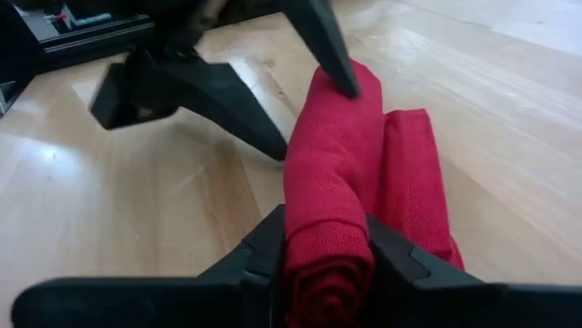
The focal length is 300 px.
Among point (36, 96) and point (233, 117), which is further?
point (36, 96)

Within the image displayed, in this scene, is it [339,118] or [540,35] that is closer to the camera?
[339,118]

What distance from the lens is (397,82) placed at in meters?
0.176

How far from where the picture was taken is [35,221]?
0.443 feet

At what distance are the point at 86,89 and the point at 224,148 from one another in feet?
0.551

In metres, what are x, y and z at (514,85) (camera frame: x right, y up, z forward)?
(0.119, 0.042, 0.156)

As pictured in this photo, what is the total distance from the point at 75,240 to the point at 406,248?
13.2 centimetres

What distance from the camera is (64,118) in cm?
20.8

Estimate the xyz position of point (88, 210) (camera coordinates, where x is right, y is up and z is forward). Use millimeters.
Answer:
(-96, -21, 138)

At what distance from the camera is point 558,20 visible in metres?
0.199

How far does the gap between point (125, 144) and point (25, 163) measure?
5.9 cm

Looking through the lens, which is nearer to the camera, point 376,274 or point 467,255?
point 376,274

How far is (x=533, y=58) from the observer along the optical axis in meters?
0.170

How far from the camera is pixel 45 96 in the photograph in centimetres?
24.2

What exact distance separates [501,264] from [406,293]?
0.055 meters

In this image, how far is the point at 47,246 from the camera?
4.89 inches

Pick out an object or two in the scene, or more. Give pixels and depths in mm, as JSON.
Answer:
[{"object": "short roll", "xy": [329, 173], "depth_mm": 88}, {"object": "flat strip", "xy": [414, 173], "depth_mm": 110}]

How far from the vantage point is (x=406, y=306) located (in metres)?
0.060
